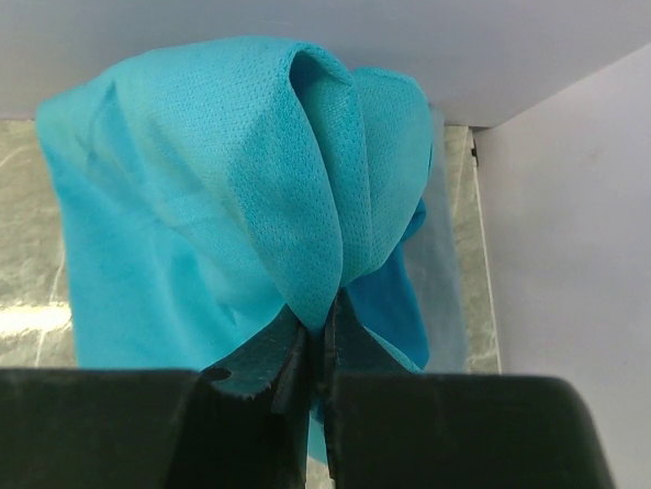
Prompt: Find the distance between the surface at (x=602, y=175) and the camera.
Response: about 0.321 m

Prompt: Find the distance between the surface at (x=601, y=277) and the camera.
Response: about 0.327 m

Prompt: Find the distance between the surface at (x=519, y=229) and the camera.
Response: about 0.403 m

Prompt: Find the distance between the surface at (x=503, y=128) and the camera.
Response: about 0.419 m

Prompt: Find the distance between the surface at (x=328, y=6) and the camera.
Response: about 0.214 m

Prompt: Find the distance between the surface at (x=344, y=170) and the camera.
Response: about 0.116 m

